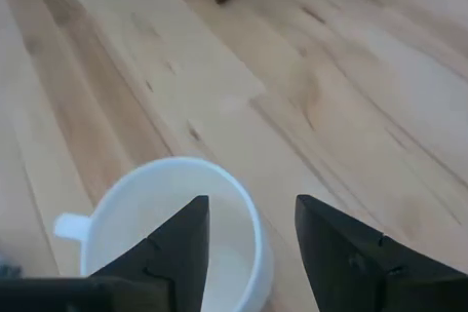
white mug (x, y): (232,255)
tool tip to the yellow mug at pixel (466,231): Not in frame
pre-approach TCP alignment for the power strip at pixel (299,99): Power strip not visible
